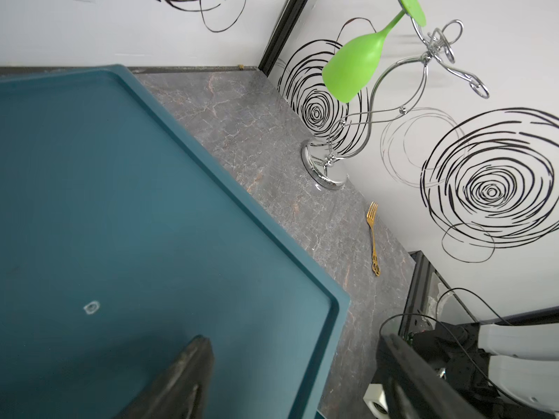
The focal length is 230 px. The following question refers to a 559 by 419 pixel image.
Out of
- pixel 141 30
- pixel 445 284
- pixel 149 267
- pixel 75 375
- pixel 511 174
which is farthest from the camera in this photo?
pixel 445 284

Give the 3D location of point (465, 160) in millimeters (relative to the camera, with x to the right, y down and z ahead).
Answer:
(467, -114, 555)

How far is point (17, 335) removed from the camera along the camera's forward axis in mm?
79

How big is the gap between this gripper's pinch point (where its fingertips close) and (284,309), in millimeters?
36

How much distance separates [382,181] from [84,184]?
28.00 inches

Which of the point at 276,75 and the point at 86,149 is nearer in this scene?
the point at 86,149

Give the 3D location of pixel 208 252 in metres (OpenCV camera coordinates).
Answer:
(-0.036, 0.021, 0.123)

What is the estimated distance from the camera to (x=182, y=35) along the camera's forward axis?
1.683 ft

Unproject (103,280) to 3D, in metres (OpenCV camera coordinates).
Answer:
(-0.069, 0.026, 0.097)

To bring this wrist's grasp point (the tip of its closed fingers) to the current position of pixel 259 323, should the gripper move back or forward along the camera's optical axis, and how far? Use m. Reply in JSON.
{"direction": "forward", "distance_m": 0.025}

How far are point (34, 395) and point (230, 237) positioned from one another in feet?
0.28

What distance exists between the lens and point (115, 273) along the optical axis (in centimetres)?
10.0

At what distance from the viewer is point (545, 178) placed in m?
0.48

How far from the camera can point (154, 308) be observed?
0.331ft

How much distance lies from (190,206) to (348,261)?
0.44 meters

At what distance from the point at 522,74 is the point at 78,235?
2.381 ft

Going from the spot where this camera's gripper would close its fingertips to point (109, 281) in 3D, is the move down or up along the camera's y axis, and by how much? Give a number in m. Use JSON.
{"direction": "up", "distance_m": 0.025}

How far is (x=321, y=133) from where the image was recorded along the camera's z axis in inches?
29.61

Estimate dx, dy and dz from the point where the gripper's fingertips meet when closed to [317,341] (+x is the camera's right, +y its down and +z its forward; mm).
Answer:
(16, 19, 37)

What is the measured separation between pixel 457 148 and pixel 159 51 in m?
0.71

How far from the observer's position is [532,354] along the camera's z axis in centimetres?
28.9

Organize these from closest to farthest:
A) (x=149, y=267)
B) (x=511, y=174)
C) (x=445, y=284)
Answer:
1. (x=149, y=267)
2. (x=511, y=174)
3. (x=445, y=284)

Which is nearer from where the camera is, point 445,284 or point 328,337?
point 328,337

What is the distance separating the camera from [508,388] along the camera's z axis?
27.3 centimetres

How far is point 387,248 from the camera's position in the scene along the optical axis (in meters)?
0.62

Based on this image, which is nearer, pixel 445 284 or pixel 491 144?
pixel 491 144

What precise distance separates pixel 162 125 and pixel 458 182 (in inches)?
27.27
